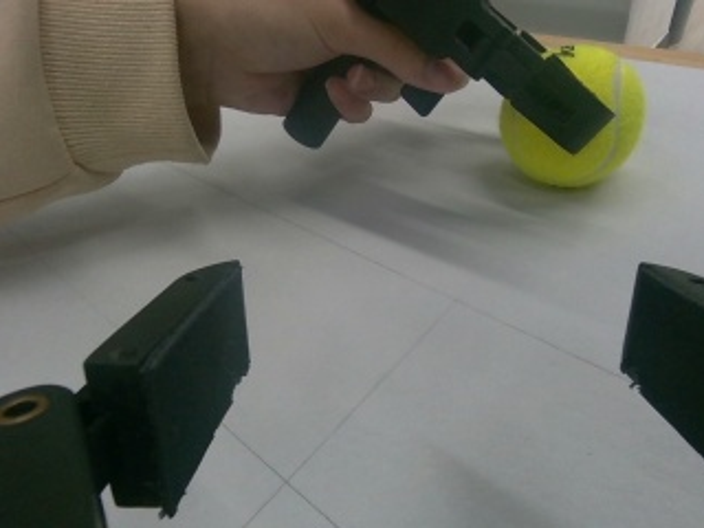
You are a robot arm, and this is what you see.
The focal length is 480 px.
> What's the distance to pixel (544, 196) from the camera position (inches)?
Maybe 9.3 inches.
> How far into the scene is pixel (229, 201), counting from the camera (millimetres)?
Close to 273 millimetres.
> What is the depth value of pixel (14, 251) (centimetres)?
26.1 centimetres from the camera.
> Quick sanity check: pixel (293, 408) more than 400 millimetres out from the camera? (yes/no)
No.
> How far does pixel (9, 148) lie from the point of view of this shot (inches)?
I'd say 8.7 inches.
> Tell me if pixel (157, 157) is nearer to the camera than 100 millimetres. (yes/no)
No.
